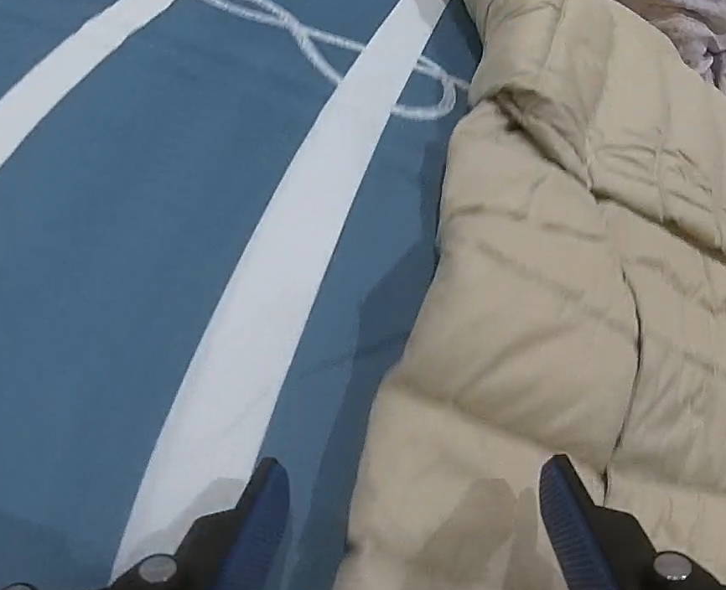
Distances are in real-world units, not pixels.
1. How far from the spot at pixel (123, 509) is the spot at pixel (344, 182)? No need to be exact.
Approximately 140 mm.
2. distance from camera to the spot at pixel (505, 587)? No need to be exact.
The camera is 115 mm from the spot at pixel (505, 587).
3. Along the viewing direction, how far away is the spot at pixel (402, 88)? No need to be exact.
It's 244 mm away.
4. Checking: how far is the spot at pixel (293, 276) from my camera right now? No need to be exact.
About 171 mm.
